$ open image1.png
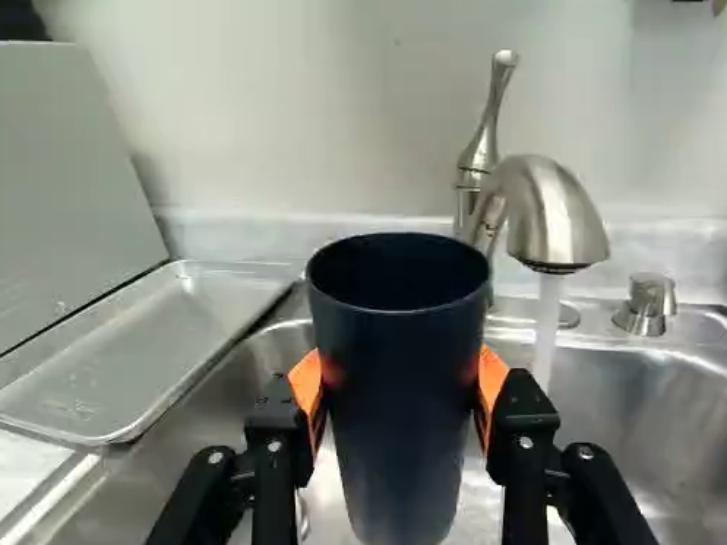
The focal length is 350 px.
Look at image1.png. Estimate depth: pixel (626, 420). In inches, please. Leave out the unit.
13.9
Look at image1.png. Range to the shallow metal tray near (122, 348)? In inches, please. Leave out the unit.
17.3
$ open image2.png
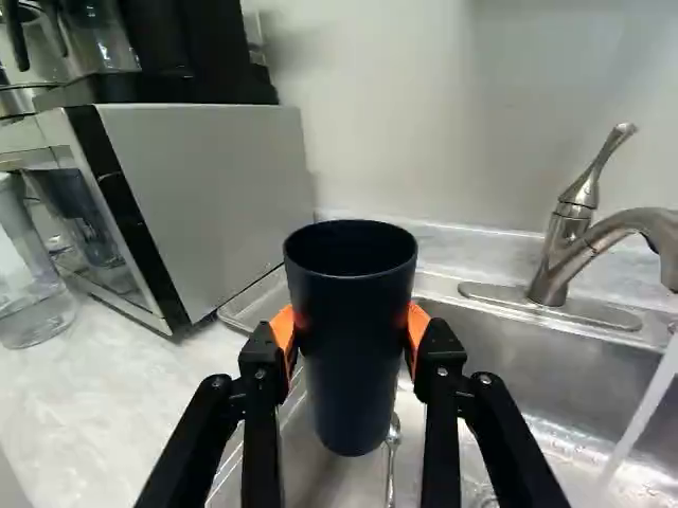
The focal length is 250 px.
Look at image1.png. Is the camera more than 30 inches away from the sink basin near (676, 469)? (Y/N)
N
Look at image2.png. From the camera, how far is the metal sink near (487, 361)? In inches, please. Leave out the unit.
17.8
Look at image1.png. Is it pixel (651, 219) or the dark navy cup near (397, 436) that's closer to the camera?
dark navy cup near (397, 436)
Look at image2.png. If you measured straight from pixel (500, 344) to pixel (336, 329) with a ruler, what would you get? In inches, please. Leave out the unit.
16.5
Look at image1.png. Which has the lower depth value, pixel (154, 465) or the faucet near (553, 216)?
faucet near (553, 216)
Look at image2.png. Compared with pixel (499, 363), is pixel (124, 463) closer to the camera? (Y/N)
Y
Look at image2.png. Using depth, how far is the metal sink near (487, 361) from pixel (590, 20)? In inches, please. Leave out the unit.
21.0
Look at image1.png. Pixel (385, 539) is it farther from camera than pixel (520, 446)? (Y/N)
Y
